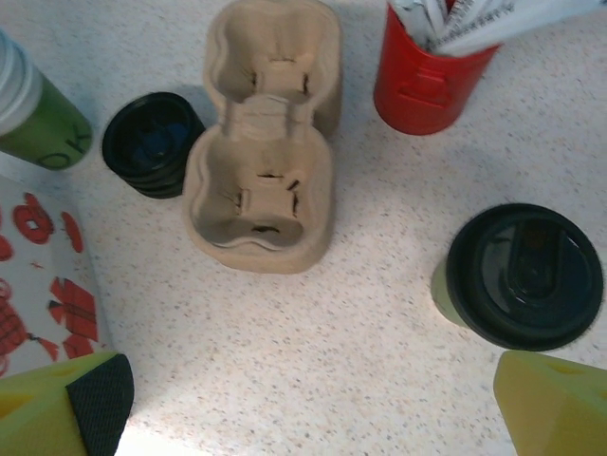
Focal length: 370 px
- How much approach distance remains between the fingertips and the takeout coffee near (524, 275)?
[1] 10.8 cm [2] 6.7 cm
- 1
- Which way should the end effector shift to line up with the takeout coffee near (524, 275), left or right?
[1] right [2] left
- 1
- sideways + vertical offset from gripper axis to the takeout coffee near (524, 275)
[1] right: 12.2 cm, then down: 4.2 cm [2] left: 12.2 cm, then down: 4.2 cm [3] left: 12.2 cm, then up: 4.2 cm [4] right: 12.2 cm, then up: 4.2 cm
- 1
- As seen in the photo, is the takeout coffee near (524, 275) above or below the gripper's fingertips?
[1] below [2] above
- 2
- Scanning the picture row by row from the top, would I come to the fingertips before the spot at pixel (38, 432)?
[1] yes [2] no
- 1
